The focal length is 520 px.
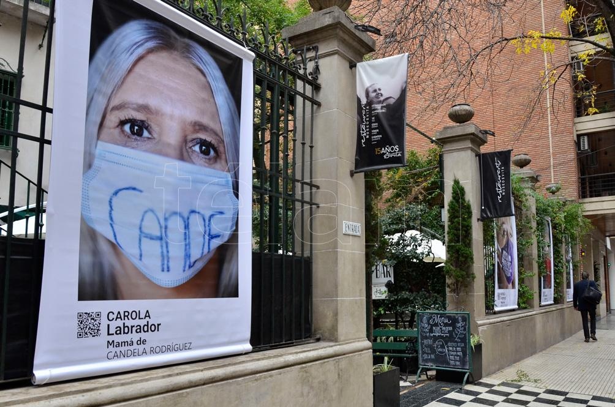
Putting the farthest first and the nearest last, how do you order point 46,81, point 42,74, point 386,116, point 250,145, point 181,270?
1. point 42,74
2. point 386,116
3. point 250,145
4. point 181,270
5. point 46,81

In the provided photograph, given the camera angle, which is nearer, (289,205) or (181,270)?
(181,270)

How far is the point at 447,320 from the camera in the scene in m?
9.17

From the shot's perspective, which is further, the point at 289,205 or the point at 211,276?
the point at 289,205

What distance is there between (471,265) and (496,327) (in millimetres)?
1620

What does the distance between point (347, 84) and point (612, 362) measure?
33.3 feet

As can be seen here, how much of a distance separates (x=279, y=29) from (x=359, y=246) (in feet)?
37.3

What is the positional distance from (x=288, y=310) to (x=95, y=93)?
2.83 meters

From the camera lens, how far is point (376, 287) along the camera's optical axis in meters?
11.5

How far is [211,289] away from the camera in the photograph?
14.1 ft

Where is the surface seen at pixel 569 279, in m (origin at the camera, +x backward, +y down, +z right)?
(-18.98, 2.79, 9.62)

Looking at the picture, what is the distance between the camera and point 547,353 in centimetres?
1351

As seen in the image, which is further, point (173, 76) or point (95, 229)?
point (173, 76)

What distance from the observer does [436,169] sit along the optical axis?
59.3 feet

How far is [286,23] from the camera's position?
1530 centimetres

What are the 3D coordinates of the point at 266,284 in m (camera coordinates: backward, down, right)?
(-5.04, 0.79, -0.40)

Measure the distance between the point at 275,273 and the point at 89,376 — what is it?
2213mm

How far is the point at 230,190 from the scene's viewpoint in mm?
4629

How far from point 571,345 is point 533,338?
9.73ft

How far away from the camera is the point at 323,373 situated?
516 centimetres

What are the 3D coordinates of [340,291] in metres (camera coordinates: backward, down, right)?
(-5.61, 0.95, 0.36)

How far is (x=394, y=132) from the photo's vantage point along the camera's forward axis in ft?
18.9

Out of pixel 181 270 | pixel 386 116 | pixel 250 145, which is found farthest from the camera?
pixel 386 116
